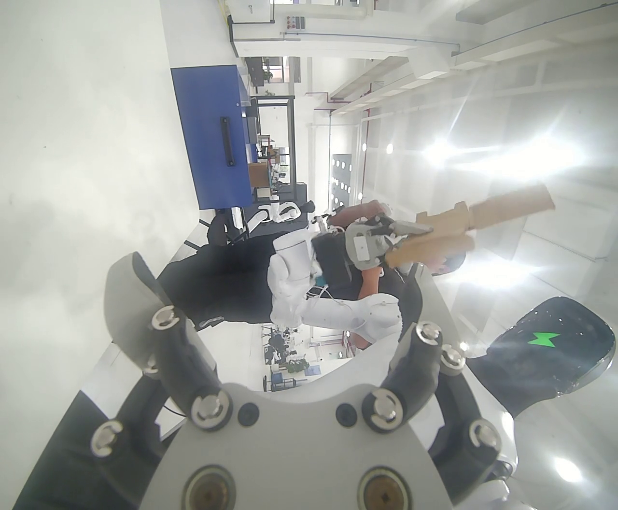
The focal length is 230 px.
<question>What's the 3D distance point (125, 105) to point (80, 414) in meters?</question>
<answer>~0.70 m</answer>
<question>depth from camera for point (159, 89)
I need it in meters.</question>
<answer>~0.47 m</answer>
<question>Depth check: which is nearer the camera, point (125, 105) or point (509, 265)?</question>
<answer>point (125, 105)</answer>
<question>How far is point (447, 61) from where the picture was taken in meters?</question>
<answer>~4.37 m</answer>
